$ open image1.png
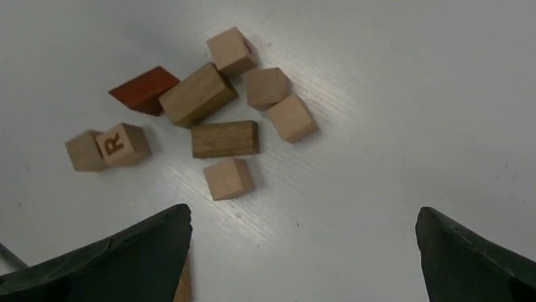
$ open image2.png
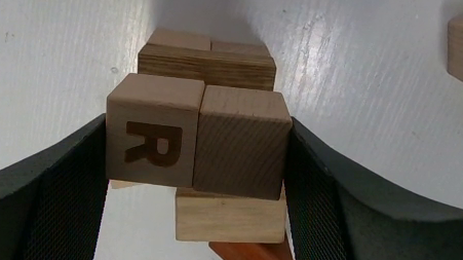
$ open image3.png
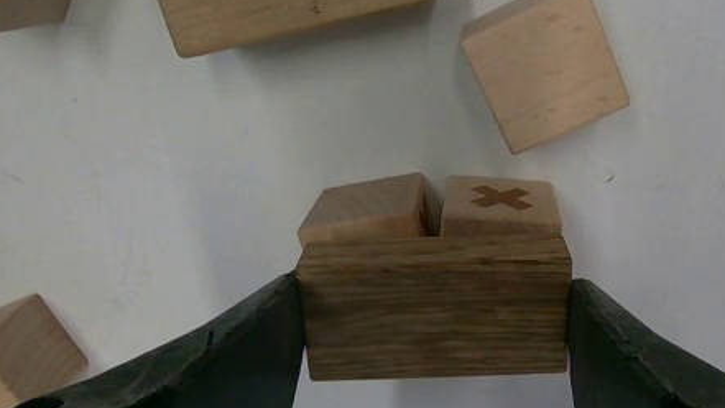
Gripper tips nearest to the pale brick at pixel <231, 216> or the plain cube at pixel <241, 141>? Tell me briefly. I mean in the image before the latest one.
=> Looks like the plain cube.
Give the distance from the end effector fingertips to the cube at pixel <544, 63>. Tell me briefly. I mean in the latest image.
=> It's 2.2 inches.
